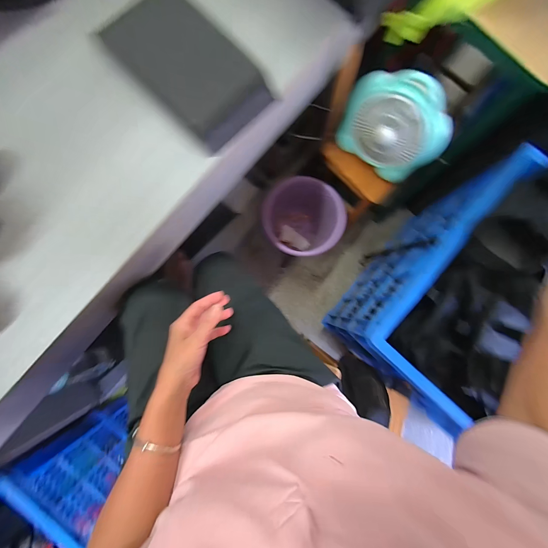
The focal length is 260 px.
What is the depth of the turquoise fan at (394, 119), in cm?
65.6
